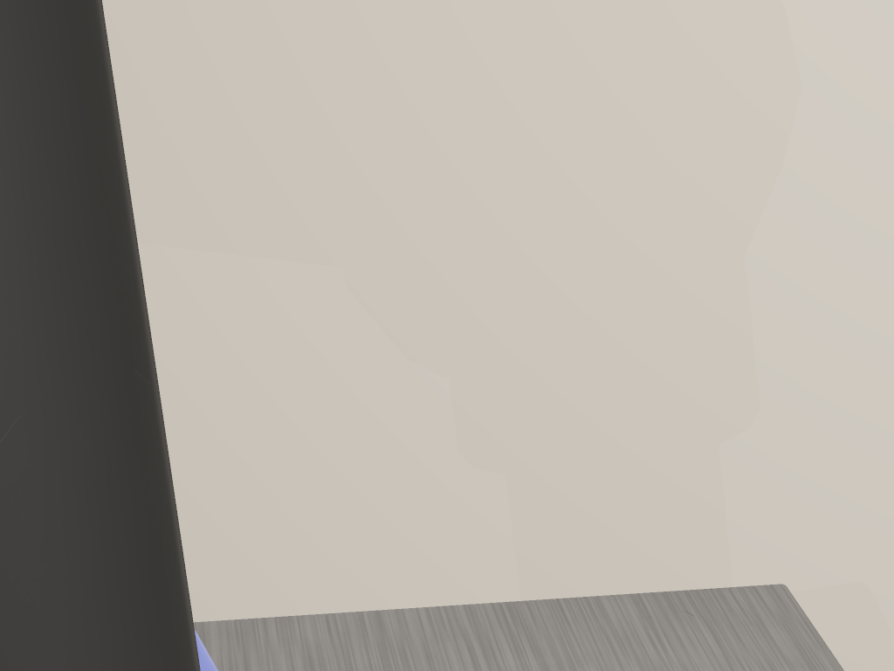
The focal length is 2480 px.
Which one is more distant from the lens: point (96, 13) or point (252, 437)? point (252, 437)
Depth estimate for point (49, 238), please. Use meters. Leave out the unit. 0.45
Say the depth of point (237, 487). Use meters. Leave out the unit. 2.88
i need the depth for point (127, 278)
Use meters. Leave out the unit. 0.47
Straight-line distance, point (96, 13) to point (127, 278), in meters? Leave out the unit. 0.05
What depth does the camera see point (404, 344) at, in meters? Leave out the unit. 2.77
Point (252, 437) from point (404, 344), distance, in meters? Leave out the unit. 0.23
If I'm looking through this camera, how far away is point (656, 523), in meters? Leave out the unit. 2.74
